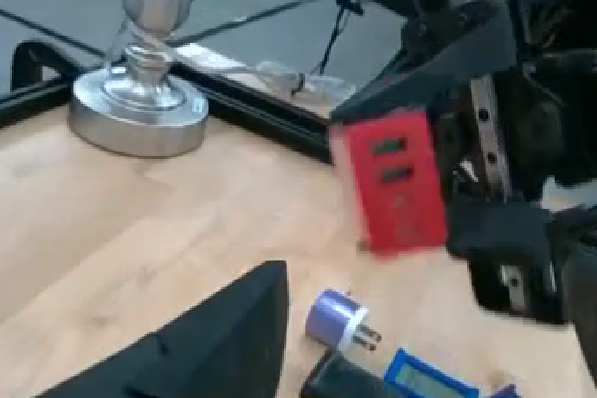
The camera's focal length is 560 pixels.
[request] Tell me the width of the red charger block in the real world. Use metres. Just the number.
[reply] 0.029
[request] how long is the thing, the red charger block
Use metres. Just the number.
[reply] 0.046
